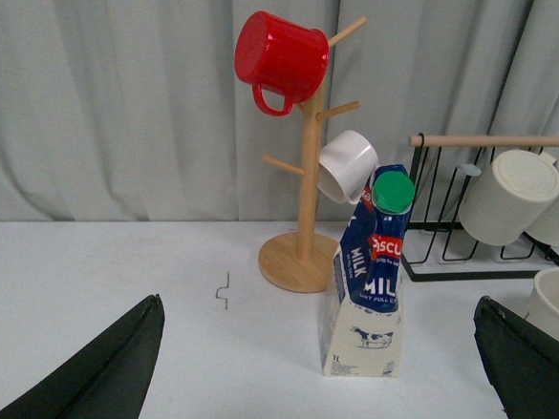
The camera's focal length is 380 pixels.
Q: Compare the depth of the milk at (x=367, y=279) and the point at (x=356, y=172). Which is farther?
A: The point at (x=356, y=172)
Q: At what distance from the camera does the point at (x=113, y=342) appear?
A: ~7.8 centimeters
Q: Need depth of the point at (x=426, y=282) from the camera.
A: ~50.1 centimeters
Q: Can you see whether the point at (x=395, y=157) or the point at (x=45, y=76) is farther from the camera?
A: The point at (x=395, y=157)
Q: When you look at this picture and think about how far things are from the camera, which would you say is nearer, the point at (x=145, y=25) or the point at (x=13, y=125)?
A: The point at (x=145, y=25)
